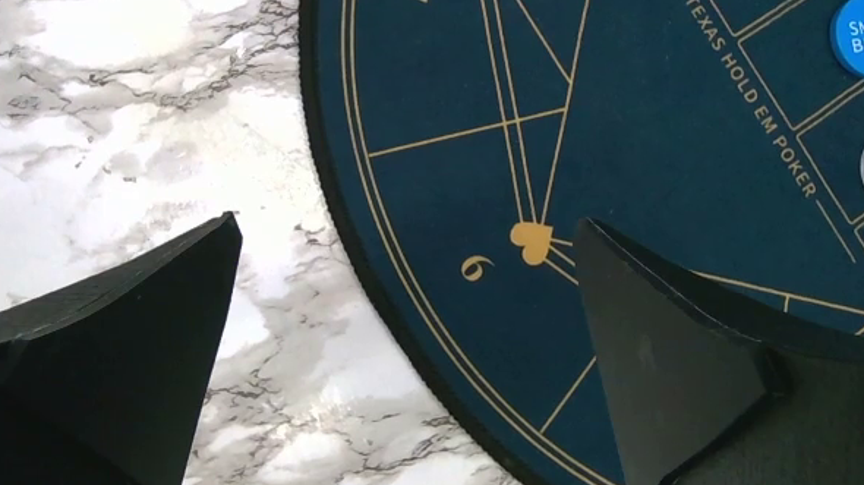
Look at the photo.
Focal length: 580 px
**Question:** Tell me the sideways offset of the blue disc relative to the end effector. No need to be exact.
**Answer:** 26cm to the right.

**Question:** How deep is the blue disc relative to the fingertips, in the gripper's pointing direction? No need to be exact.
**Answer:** 19cm.

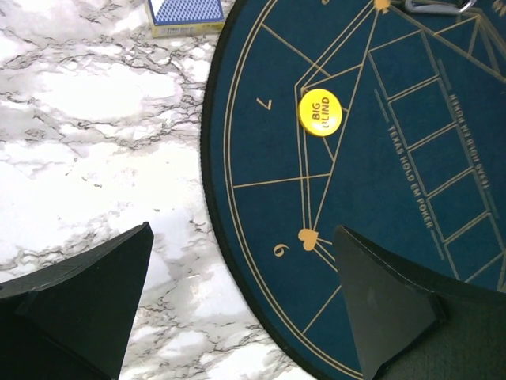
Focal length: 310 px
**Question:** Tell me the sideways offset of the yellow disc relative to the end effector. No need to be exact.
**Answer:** 8cm to the right.

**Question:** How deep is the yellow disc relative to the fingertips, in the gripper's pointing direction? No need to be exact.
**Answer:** 20cm.

